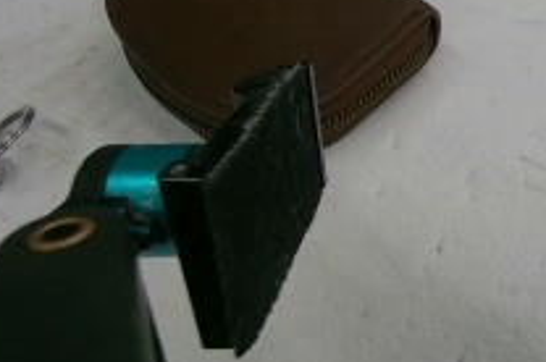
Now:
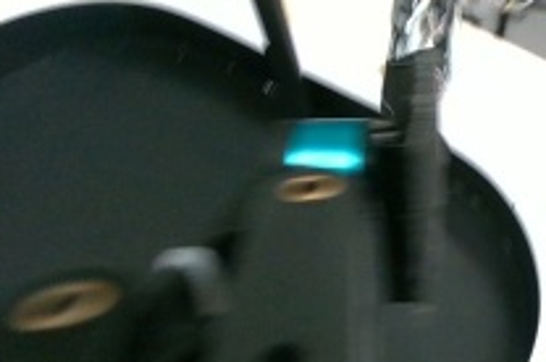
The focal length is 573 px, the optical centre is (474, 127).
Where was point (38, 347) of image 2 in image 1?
on the gripper
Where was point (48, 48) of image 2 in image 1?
out of view
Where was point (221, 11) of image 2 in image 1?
out of view
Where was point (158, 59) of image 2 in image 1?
out of view
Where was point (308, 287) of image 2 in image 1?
on the gripper
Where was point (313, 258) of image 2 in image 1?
on the gripper
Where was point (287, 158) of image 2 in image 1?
on the gripper
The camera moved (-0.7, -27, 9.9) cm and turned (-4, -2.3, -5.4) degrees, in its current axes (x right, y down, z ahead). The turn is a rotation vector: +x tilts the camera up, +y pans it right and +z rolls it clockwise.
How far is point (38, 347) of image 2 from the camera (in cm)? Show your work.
In image 1: it moves with the camera, so can't triangulate
Depth by eye ≈ 5.4 cm
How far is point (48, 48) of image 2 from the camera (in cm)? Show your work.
In image 1: out of view, so can't triangulate
Depth by eye ≈ 29.1 cm
